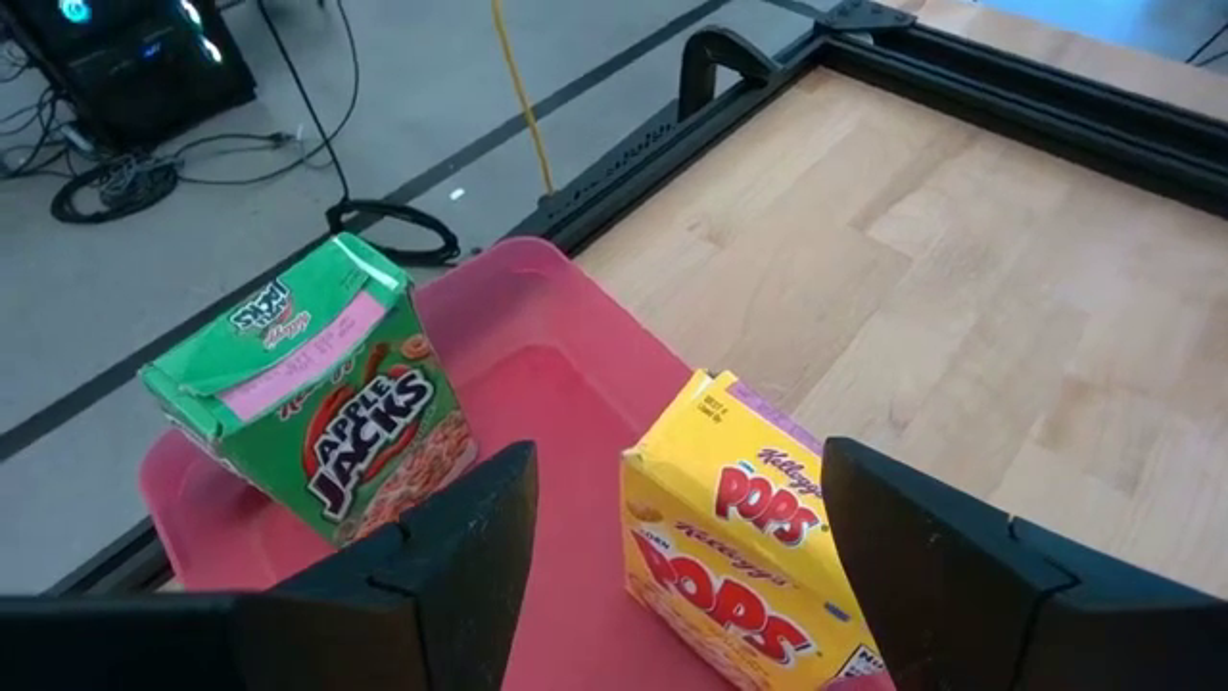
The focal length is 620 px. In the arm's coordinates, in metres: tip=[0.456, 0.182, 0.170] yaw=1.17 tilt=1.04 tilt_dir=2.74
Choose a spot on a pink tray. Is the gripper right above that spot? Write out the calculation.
Pink tray: pixel (565, 377)
Where the gripper would land: (644, 681)
Gap right in the image ≈ -0.037 m
Gap up in the image ≈ 0.139 m
Image right, in the arm's axes = (cos(yaw), sin(yaw)) = (cos(1.17), sin(1.17)) = (0.390, 0.921)
Image up, in the arm's axes = (-sin(yaw), cos(yaw)) = (-0.921, 0.390)
Move = gap right × image right + gap up × image up = -0.037 × (0.390, 0.921) + 0.139 × (-0.921, 0.390) = (-0.142, 0.020) m
Goal = tip + move = (0.456, 0.182) + (-0.142, 0.020) = (0.314, 0.202) m
Length of the move = √((-0.142)² + 0.020²) = 0.143 m
Lined up (within 0.02 m)? 0.143 ≥ 0.02, so no
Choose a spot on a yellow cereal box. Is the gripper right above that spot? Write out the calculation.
Yellow cereal box: pixel (735, 572)
Where the gripper would land: (644, 681)
Gap right in the image ≈ 0.022 m
Gap up in the image ≈ 0.007 m
Image right, in the arm's axes = (cos(yaw), sin(yaw)) = (cos(1.17), sin(1.17)) = (0.390, 0.921)
Image up, in the arm's axes = (-sin(yaw), cos(yaw)) = (-0.921, 0.390)
Move = gap right × image right + gap up × image up = 0.022 × (0.390, 0.921) + 0.007 × (-0.921, 0.390) = (0.002, 0.023) m
Goal = tip + move = (0.456, 0.182) + (0.002, 0.023) = (0.458, 0.205) m
Length of the move = √(0.002² + 0.023²) = 0.023 m
Lined up (within 0.02 m)? 0.023 ≥ 0.02, so no
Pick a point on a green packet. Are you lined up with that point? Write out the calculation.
Green packet: pixel (304, 390)
Where the gripper would land: (644, 681)
Gap right in the image ≈ -0.107 m
Gap up in the image ≈ 0.058 m
Image right, in the arm's axes = (cos(yaw), sin(yaw)) = (cos(1.17), sin(1.17)) = (0.390, 0.921)
Image up, in the arm's axes = (-sin(yaw), cos(yaw)) = (-0.921, 0.390)
Move = gap right × image right + gap up × image up = -0.107 × (0.390, 0.921) + 0.058 × (-0.921, 0.390) = (-0.095, -0.076) m
Goal = tip + move = (0.456, 0.182) + (-0.095, -0.076) = (0.361, 0.106) m
Length of the move = √((-0.095)² + (-0.076)²) = 0.122 m
Lined up (within 0.02 m)? 0.122 ≥ 0.02, so no
